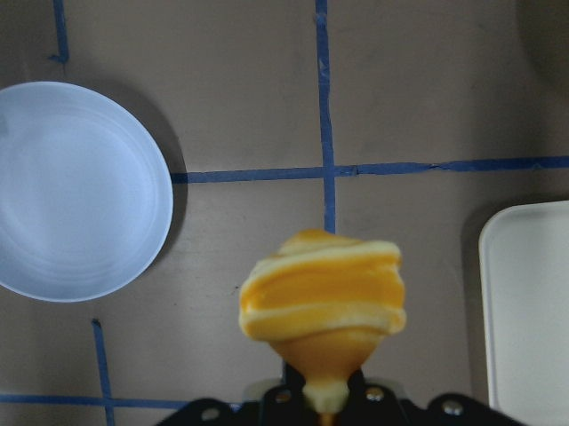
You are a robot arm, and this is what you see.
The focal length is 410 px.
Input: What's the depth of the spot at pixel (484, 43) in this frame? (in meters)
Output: 0.340 m
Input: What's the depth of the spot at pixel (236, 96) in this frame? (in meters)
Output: 0.373 m
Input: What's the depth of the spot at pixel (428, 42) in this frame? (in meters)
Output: 0.345 m
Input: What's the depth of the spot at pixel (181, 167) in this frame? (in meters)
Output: 0.391 m
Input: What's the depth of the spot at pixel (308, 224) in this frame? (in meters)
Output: 0.384 m
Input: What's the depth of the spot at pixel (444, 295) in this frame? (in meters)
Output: 0.379 m
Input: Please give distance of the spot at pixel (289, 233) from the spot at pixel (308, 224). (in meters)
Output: 0.020 m
